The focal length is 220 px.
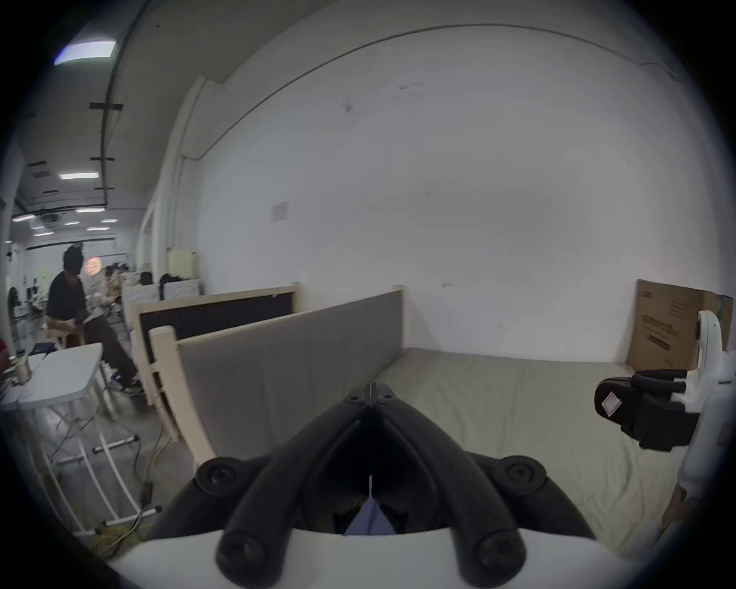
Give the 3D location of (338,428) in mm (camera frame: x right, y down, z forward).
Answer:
(-11, 50, 72)

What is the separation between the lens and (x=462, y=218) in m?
1.090

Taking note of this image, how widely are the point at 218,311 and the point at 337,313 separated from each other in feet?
2.909

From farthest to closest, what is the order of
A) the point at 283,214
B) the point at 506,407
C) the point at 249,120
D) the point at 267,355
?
the point at 249,120 > the point at 283,214 > the point at 506,407 > the point at 267,355

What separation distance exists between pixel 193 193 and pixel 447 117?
4183mm

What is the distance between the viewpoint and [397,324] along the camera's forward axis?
1.168 metres

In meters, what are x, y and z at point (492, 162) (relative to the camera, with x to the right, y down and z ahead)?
(0.696, -0.750, 0.952)

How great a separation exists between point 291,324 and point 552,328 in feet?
4.119

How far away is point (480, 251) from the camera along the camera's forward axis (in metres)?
1.068

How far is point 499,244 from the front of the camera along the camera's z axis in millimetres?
1012

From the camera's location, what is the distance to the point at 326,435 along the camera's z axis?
0.219 ft

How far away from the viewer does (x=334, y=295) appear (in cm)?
156.1

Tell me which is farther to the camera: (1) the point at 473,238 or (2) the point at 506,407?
(1) the point at 473,238

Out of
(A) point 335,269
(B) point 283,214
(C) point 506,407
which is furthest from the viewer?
(B) point 283,214

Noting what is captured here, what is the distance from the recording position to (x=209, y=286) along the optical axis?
273.8cm

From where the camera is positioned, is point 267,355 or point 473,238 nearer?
point 267,355

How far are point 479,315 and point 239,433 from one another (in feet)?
3.875

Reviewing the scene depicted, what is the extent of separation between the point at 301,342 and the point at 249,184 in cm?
231.5

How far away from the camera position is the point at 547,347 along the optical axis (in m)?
0.919

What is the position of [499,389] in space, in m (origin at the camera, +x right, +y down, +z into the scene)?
(0.530, 0.380, 0.725)

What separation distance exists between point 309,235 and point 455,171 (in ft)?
3.737

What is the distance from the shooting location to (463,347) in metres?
1.166

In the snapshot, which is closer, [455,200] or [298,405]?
[298,405]
